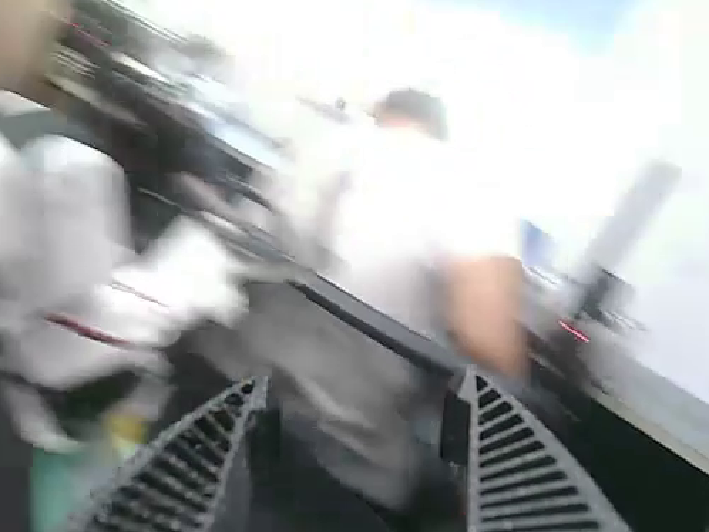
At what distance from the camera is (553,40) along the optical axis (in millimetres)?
2084

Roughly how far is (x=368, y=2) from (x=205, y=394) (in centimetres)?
204.3

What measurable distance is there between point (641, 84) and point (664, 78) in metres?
0.06

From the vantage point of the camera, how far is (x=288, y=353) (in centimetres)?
77.9

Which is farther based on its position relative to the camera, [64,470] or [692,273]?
[692,273]

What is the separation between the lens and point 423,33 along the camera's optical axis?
229.2cm

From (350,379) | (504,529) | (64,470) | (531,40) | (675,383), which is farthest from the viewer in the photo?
(531,40)

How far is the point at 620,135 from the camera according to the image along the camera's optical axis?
6.292 feet

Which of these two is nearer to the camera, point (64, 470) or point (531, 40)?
point (64, 470)

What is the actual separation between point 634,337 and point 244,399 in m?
1.86

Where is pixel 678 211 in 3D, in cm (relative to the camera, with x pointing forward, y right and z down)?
(177.1, 87.0, -14.7)

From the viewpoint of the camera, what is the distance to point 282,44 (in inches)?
98.71

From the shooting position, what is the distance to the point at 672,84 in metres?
1.86

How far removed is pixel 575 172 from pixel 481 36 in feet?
1.93

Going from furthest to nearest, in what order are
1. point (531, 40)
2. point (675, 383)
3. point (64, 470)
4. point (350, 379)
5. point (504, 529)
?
point (531, 40) → point (675, 383) → point (350, 379) → point (64, 470) → point (504, 529)

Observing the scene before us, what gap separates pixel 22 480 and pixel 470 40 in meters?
2.10

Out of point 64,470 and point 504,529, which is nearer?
point 504,529

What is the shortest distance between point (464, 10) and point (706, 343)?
1310mm

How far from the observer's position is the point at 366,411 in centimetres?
78.4

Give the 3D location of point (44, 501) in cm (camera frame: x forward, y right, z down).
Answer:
(43.3, -21.2, 16.1)

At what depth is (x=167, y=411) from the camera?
58.1 centimetres

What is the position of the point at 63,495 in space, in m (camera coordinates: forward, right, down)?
(0.443, -0.204, 0.161)

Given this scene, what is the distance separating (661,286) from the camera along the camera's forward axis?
1.76 m
